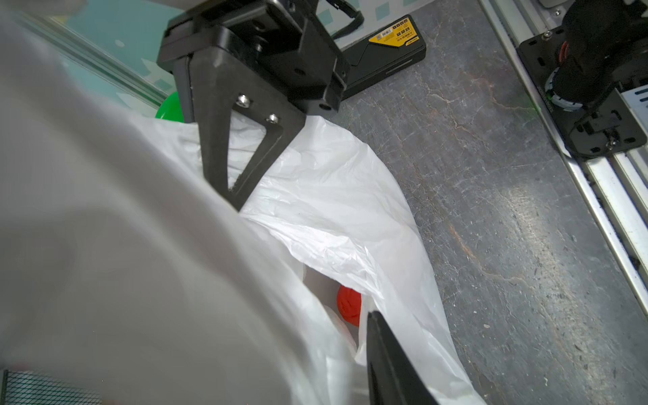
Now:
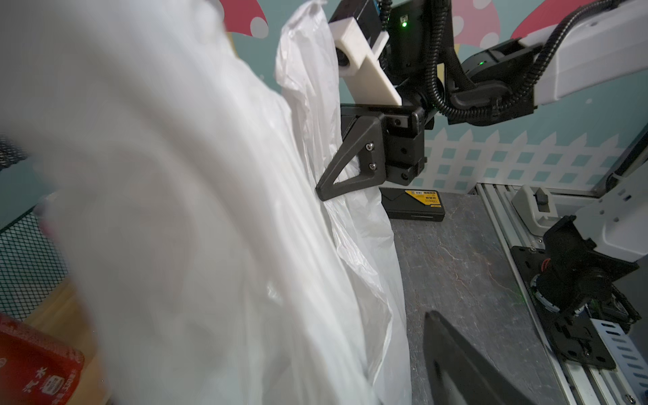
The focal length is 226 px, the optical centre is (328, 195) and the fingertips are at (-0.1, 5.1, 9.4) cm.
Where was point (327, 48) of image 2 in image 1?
out of view
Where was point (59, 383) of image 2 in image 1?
out of view
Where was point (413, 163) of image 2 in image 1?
[325, 83]
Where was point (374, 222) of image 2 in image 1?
[326, 163]
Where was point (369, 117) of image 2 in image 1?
[204, 54]
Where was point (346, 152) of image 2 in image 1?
[208, 144]
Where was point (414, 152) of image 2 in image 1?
[313, 69]
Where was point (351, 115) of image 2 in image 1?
[183, 56]
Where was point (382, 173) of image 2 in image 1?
[294, 115]
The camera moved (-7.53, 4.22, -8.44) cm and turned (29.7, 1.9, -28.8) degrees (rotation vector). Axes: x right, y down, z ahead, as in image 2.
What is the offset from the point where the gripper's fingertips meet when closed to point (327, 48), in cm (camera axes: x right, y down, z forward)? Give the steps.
Same point in image 1: out of view, so can't triangulate
Depth: about 13.8 cm
Right of the camera: about 0.0 cm
Down from the camera: about -8.4 cm
Offset = (right, down, depth) - fingertips = (0.0, -8.4, 13.8) - (-0.1, 5.1, 9.4) = (0.1, -13.5, 4.4) cm
Between the fingers? no
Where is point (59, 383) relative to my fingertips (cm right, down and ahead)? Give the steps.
Same point in image 1: out of view, so can't triangulate
Depth: about 19.2 cm
Right of the camera: about -22.7 cm
Down from the camera: about 14.9 cm
Offset = (right, down, depth) - fingertips = (-22.7, 14.9, 19.2) - (-0.1, 5.1, 9.4) = (-22.6, 9.8, 9.8) cm
Between the fingers? no
